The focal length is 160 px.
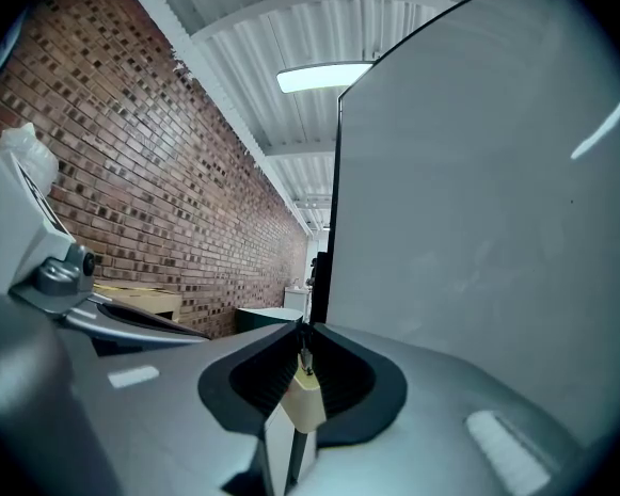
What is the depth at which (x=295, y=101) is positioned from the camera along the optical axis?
147.0cm

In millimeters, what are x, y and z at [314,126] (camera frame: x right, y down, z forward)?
(55, -1596, 1817)

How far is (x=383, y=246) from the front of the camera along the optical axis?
230 millimetres

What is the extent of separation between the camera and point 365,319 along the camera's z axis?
0.229 meters

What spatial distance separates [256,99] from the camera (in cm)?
142.7

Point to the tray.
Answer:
[307, 402]

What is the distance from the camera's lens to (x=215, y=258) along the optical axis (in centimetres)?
141.5

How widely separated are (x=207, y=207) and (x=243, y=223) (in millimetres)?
585

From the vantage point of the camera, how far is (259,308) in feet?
7.589

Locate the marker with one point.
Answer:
(303, 358)

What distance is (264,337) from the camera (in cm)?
8.2

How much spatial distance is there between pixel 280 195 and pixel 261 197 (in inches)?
25.67

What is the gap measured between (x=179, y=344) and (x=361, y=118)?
1.676 feet

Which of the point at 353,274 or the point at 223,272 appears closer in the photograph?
the point at 353,274

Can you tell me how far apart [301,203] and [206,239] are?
266.5 cm

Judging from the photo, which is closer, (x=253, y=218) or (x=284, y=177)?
(x=253, y=218)

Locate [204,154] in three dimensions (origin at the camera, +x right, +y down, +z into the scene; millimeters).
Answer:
(-905, -802, 1120)

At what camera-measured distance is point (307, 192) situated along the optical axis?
3.495 meters

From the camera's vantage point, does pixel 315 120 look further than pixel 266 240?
No
